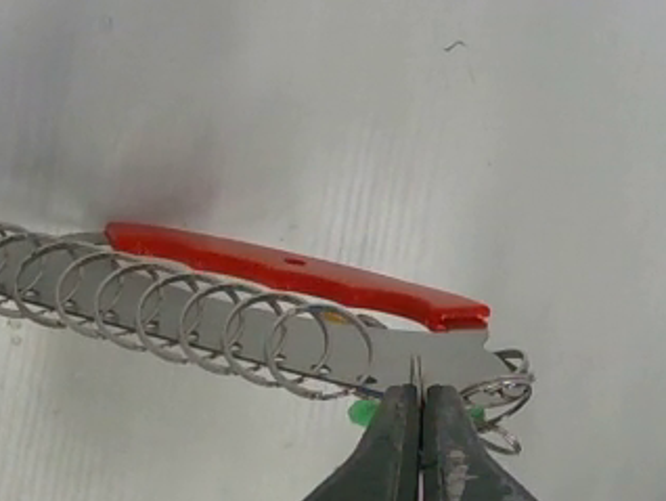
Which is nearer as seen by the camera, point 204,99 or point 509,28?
point 204,99

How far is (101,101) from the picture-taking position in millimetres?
250

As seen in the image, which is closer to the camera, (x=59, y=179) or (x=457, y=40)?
(x=59, y=179)

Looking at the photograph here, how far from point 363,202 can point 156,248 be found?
3.32 inches

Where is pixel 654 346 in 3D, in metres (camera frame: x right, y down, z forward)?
(0.161, 0.048, 0.392)

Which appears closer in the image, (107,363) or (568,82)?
(107,363)

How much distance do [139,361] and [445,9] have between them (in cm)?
16.3

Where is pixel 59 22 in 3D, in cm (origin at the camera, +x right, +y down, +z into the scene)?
(-7.5, -6.3, 24.1)

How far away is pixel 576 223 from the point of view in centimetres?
35.0

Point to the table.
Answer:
(380, 7)

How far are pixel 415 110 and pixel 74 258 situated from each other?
0.15 metres

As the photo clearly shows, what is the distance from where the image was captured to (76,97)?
0.808 ft

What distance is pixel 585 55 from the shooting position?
33.5 cm

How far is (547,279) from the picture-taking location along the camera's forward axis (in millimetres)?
347

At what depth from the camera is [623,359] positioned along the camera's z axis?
0.38 m

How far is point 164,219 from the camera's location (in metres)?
0.26

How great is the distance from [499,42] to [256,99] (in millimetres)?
102

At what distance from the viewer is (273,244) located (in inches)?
11.15
